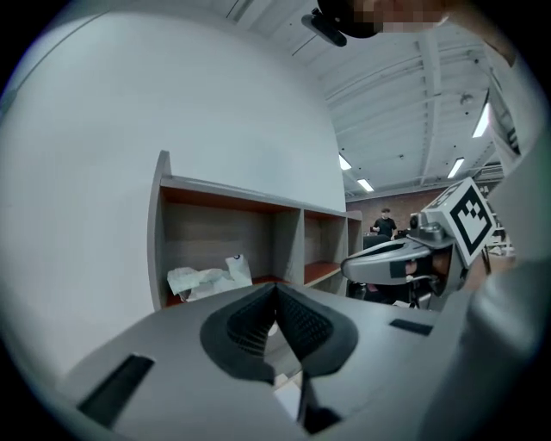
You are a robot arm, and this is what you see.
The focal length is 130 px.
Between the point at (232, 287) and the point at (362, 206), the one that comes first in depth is the point at (232, 287).
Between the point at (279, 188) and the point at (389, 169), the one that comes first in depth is the point at (279, 188).
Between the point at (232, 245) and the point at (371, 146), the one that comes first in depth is the point at (232, 245).
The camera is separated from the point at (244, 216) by 0.375m.
